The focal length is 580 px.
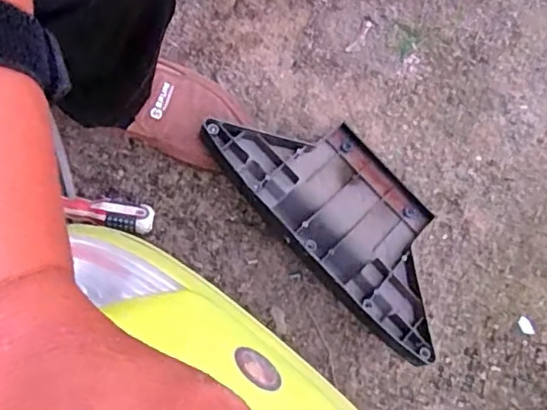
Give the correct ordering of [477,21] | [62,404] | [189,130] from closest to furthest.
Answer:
[62,404] < [189,130] < [477,21]

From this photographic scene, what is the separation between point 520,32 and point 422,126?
171mm

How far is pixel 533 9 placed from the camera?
2.354 ft

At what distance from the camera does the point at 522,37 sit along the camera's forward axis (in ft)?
2.34

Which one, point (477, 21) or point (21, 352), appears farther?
point (477, 21)

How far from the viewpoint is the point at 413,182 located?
69.1 cm

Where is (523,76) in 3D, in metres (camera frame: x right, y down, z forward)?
(0.303, -0.156, 0.706)

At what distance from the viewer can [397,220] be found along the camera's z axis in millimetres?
665

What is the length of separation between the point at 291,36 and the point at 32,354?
63.4 cm

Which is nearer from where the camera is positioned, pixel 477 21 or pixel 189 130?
pixel 189 130

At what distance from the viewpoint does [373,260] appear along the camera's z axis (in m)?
0.64

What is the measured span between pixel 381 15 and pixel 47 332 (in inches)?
25.85

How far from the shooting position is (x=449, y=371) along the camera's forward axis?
651 millimetres

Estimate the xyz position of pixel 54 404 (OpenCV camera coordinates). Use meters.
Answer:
(-0.047, 0.043, 0.125)

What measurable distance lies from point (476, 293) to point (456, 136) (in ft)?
0.61

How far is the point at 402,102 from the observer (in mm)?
702

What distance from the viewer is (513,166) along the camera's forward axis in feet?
2.26

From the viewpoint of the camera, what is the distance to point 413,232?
662 mm

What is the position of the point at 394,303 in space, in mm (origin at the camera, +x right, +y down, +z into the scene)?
(129, 105, 623)

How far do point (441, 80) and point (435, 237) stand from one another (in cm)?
19.1

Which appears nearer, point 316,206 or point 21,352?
point 21,352

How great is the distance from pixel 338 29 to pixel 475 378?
1.440 ft

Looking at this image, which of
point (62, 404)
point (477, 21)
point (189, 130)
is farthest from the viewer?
point (477, 21)
